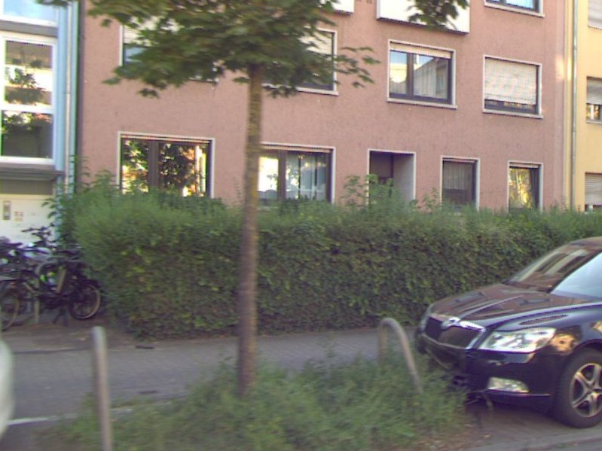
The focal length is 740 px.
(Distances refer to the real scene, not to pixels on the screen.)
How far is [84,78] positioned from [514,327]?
12318 millimetres

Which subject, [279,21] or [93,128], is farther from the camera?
[93,128]

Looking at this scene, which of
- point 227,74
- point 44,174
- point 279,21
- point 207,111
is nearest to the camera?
point 279,21

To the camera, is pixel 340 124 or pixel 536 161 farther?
pixel 536 161

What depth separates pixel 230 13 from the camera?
5.41 m

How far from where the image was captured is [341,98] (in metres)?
18.1

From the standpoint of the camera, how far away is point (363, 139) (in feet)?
60.2

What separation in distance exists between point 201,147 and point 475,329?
39.2 ft

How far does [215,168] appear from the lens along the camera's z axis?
1690cm

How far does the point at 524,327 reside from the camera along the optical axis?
565 centimetres

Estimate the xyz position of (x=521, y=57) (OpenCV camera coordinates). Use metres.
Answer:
(6.23, -4.58, 20.39)

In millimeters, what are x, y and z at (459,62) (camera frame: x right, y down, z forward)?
(4257, -4200, 19531)

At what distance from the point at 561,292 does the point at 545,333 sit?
1.56 feet

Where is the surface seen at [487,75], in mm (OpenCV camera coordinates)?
(5160, -3987, 20036)

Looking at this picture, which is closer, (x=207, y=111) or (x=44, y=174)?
(x=44, y=174)

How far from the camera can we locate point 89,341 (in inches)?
352

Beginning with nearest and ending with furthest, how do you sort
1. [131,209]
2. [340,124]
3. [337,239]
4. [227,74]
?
1. [227,74]
2. [131,209]
3. [337,239]
4. [340,124]

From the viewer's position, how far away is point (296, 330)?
31.7 ft

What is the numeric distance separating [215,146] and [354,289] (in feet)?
25.5

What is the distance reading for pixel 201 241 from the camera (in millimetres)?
9062

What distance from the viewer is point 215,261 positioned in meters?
9.17

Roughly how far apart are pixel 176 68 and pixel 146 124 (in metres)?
11.1

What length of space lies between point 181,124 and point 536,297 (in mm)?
11583
